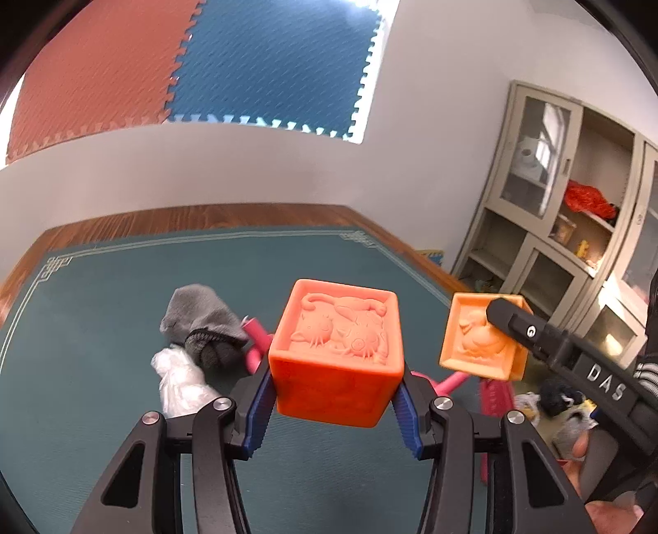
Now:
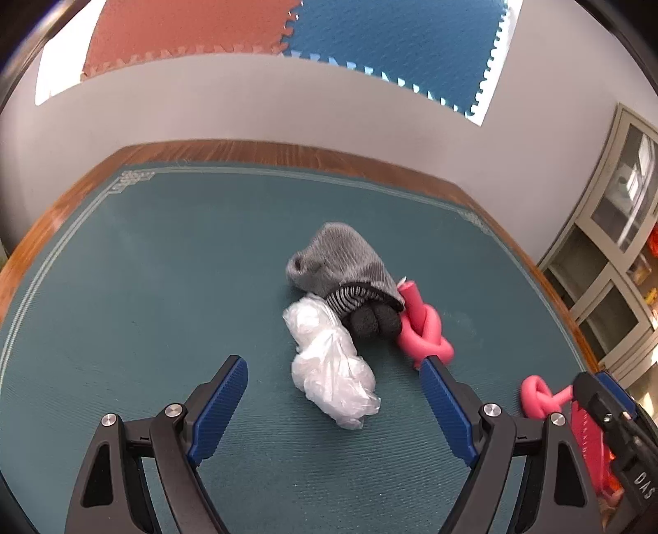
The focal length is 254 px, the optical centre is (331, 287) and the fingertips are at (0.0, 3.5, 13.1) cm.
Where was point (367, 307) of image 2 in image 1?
[209, 346]
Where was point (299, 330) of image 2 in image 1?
[159, 371]
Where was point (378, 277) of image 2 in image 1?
[220, 321]
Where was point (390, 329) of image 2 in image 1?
[226, 360]
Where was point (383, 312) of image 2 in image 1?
[220, 348]
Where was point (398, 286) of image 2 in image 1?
[241, 324]
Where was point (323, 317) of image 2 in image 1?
[175, 360]
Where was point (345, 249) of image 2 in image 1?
[192, 306]
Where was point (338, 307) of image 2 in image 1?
[191, 350]
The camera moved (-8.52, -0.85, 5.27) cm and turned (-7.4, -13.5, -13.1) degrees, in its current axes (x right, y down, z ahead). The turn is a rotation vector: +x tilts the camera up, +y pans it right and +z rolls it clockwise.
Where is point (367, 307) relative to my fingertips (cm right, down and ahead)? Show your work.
In image 1: (209, 346)
Lens distortion: too large to triangulate
Depth: about 16.5 cm
Right of the camera = (x - centre x) * depth / focal length = (367 - 331) * 16.5 / 254 = 2.3 cm
Down from the camera = (y - centre y) * depth / focal length = (307 - 287) * 16.5 / 254 = 1.3 cm
From the fingertips = (right, down, depth) - fingertips = (2.3, 1.3, 16.5) - (0.0, 3.5, 13.1) = (2.3, -2.2, 3.4) cm
Is that point where the fingertips would close? no
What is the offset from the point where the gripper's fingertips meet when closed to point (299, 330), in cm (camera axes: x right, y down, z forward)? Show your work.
In image 1: (159, 371)
Lens distortion: too large to triangulate
Depth: about 13.6 cm
Right of the camera = (x - centre x) * depth / focal length = (299 - 331) * 13.6 / 254 = -1.7 cm
Down from the camera = (y - centre y) * depth / focal length = (330 - 287) * 13.6 / 254 = 2.3 cm
From the fingertips = (right, down, depth) - fingertips = (-1.7, 2.3, 13.6) - (0.0, 3.5, 13.1) = (-1.7, -1.2, 0.5) cm
Is that point where the fingertips would close? maybe
